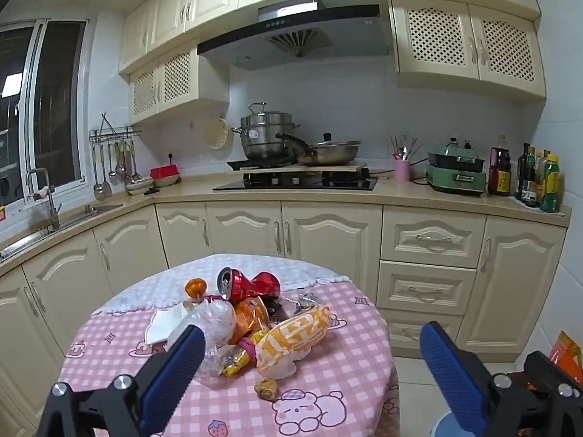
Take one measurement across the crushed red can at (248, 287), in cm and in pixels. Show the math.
True size ~ 10.7 cm
Edges: (217, 283), (280, 292)
Apparent size = sqrt((280 - 217)**2 + (292 - 283)**2) = 64 px
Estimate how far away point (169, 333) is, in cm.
31.8
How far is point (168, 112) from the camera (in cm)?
138.3
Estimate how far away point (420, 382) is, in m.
1.020
